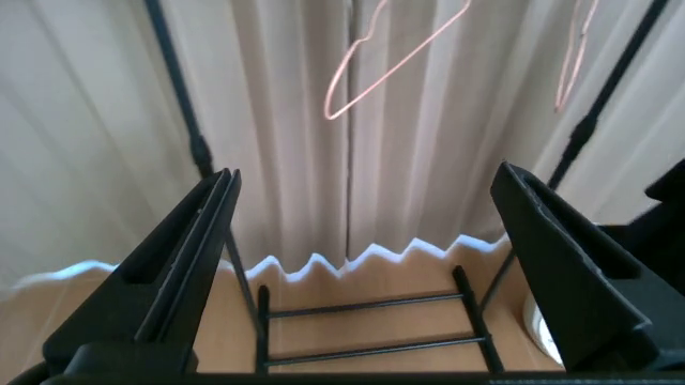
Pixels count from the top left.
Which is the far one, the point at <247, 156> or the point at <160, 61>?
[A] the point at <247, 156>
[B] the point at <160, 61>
A
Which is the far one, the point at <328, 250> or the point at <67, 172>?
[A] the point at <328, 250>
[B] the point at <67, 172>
A
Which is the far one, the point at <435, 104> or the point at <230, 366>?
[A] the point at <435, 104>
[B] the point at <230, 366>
B
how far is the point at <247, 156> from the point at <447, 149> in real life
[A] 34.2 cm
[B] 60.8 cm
B
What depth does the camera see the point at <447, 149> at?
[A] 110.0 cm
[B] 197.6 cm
A
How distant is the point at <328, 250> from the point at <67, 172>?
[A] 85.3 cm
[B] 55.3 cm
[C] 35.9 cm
A
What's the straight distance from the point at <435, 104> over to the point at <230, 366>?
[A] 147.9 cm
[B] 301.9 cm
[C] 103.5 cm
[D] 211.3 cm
C
